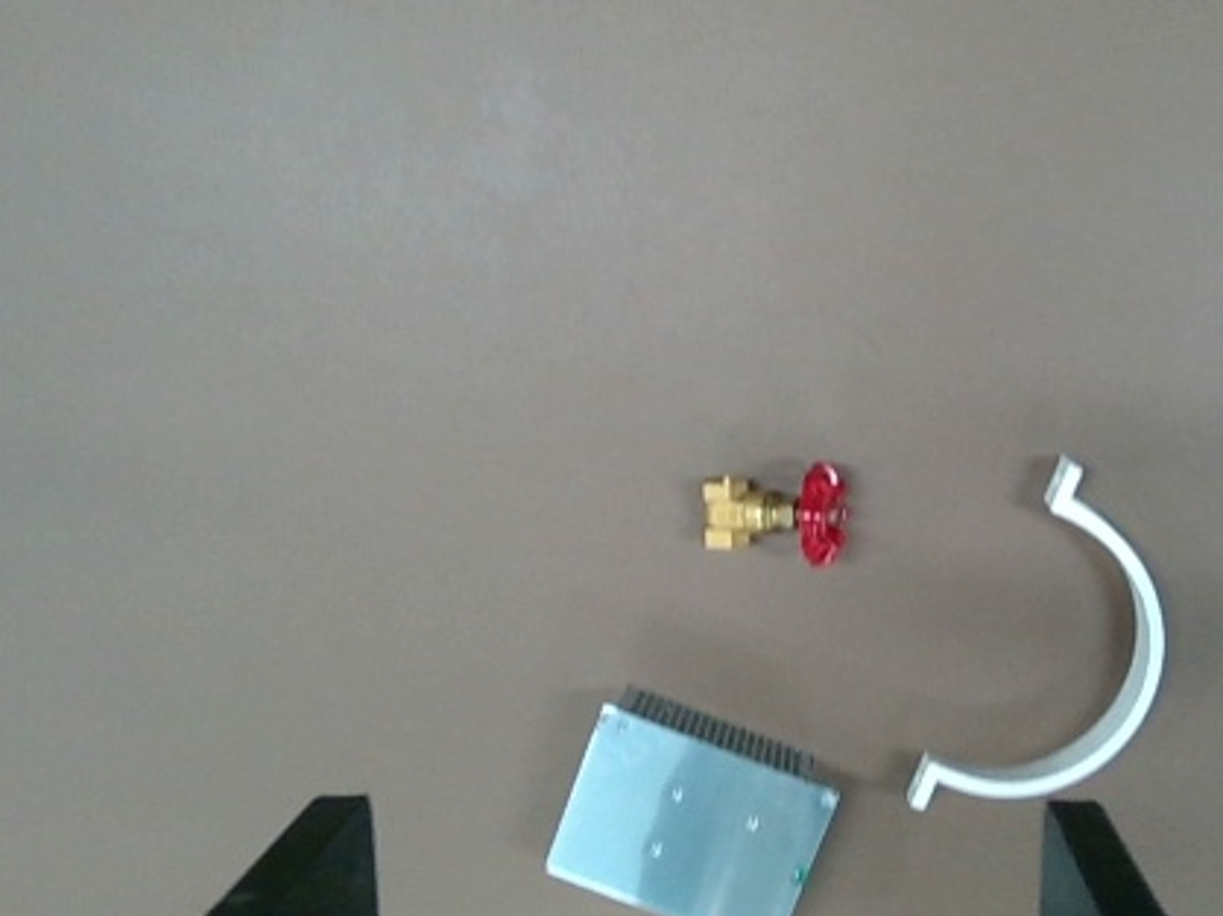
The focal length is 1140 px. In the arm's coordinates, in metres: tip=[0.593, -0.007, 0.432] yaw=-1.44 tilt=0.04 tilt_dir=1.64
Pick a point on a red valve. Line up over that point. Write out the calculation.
Red valve: pixel (823, 487)
Where the gripper would land: (796, 481)
Offset right in the image ≈ 0.015 m
Offset up in the image ≈ 0.002 m
Image right, in the arm's axes = (cos(yaw), sin(yaw)) = (cos(-1.44), sin(-1.44)) = (0.130, -0.991)
Image up, in the arm's axes = (-sin(yaw), cos(yaw)) = (0.991, 0.130)
Move = offset right · image right + offset up · image up = 0.015 · (0.130, -0.991) + 0.002 · (0.991, 0.130) = (0.004, -0.015) m
Target = tip + move = (0.593, -0.007) + (0.004, -0.015) = (0.597, -0.022) m
Length of the move = √(0.004² + (-0.015)²) = 0.016 m
Already lined up (within 0.02 m)? 0.016 < 0.02, so yes
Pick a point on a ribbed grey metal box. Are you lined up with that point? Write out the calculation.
Ribbed grey metal box: pixel (694, 823)
Where the gripper would land: (796, 481)
Offset right in the image ≈ -0.054 m
Offset up in the image ≈ -0.173 m
Image right, in the arm's axes = (cos(yaw), sin(yaw)) = (cos(-1.44), sin(-1.44)) = (0.130, -0.991)
Image up, in the arm's axes = (-sin(yaw), cos(yaw)) = (0.991, 0.130)
Move = offset right · image right + offset up · image up = -0.054 · (0.130, -0.991) + (-0.173) · (0.991, 0.130) = (-0.178, 0.031) m
Target = tip + move = (0.593, -0.007) + (-0.178, 0.031) = (0.415, 0.024) m
Length of the move = √((-0.178)² + 0.031²) = 0.181 m
Lined up (within 0.02 m)? 0.181 ≥ 0.02, so no
